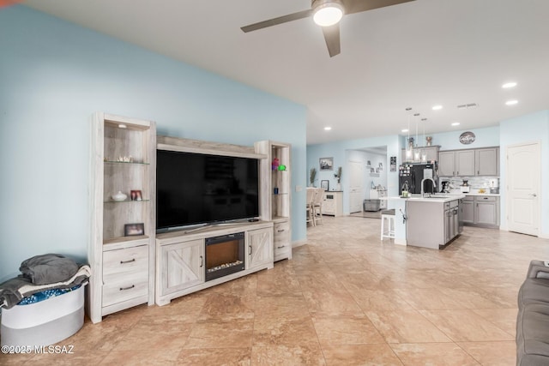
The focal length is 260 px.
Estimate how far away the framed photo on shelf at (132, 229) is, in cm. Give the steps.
Opposite edges: (123, 230), (144, 229)
True size ≈ 21.4 cm
Apparent size = sqrt((144 - 123)^2 + (230 - 229)^2) = 21 px
Distance from the camera = focal length * true size / apparent size = 260 * 21.4 / 21 = 265.0 cm
